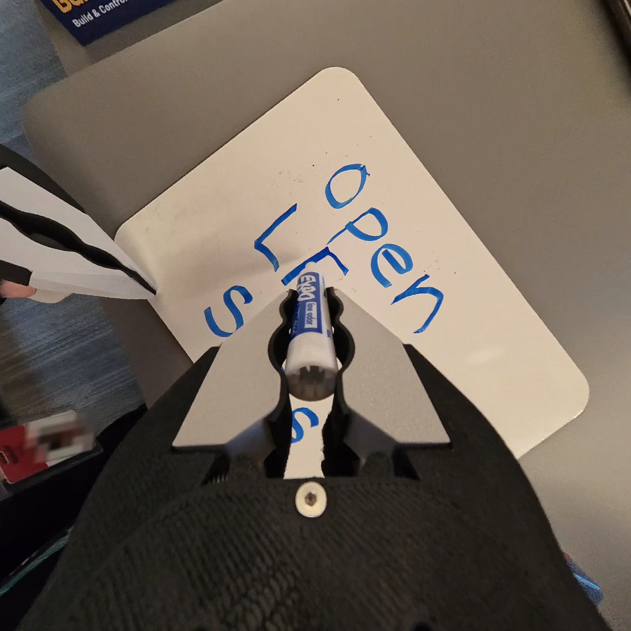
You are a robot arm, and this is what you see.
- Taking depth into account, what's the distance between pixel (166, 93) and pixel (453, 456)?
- 29.3 centimetres
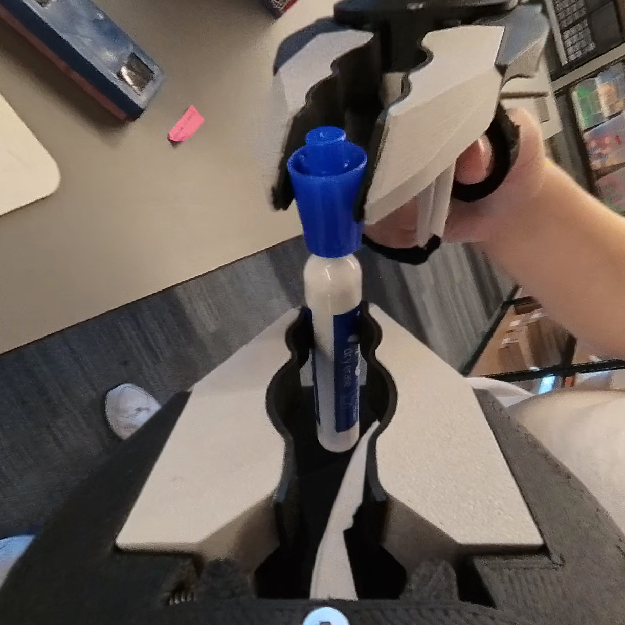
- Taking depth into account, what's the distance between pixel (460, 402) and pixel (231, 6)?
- 56.8 centimetres
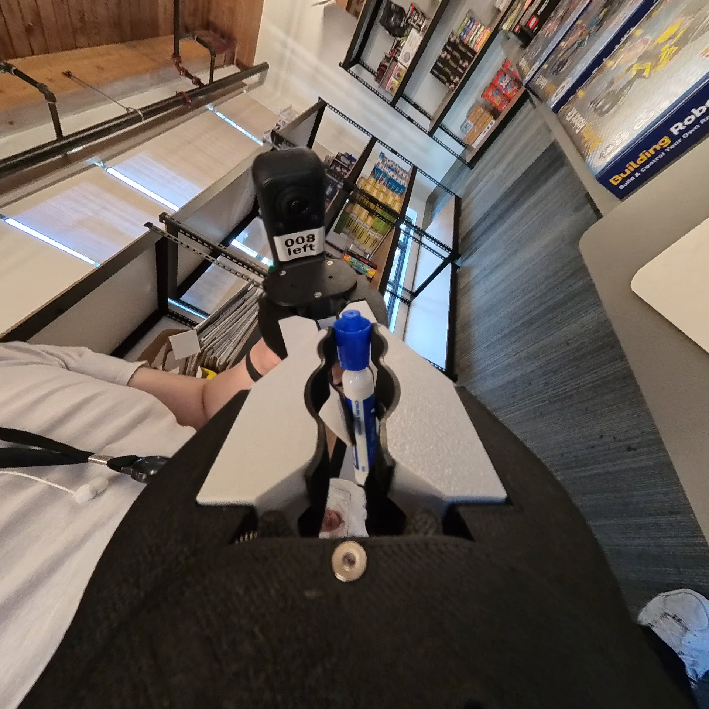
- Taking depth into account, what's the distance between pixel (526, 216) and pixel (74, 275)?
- 279.4 centimetres
